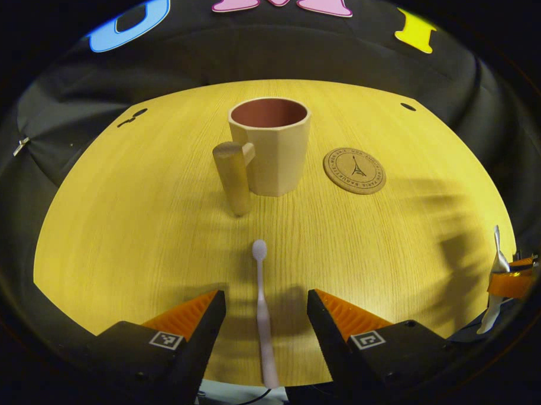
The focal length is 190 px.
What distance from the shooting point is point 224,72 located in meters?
0.43

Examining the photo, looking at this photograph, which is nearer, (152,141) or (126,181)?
(126,181)

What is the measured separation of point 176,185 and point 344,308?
256 mm

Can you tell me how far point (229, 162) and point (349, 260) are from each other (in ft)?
0.52

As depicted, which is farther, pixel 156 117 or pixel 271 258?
pixel 156 117

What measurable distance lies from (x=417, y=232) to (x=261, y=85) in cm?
53.3

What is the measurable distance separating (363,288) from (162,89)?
759 mm

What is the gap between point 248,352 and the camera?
0.12 meters

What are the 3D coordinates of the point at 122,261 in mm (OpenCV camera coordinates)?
(-190, 84, 177)

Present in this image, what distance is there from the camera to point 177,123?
1.134 feet

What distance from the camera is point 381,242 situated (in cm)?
18.6

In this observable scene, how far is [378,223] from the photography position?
0.655 ft

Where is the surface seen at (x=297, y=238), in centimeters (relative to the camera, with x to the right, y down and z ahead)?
(2.8, 4.3, 19.4)

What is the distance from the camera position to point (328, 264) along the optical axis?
0.576 ft

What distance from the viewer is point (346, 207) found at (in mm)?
214

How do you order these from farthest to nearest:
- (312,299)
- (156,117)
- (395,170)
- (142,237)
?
(156,117) > (395,170) > (142,237) > (312,299)

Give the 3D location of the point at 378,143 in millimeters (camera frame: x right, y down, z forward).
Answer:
(192, -122, 286)

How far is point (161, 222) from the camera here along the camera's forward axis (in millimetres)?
209

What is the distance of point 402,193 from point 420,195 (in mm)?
38

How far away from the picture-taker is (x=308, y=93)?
40.5 cm

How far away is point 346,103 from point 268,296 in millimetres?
477

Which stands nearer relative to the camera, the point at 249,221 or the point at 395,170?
the point at 249,221

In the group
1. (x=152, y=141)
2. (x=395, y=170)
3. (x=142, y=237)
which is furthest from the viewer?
(x=152, y=141)
